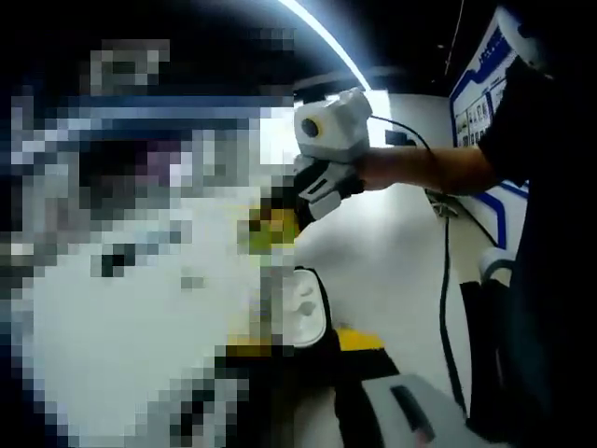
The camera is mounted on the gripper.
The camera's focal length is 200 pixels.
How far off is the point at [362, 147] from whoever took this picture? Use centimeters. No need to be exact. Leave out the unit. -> 20
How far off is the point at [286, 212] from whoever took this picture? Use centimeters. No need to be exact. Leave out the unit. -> 19
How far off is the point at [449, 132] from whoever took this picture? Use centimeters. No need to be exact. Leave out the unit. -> 299
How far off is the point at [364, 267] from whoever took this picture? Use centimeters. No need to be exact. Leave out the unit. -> 20
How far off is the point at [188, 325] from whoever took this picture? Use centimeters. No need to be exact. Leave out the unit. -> 14
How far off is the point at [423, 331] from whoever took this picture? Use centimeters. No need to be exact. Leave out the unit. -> 11
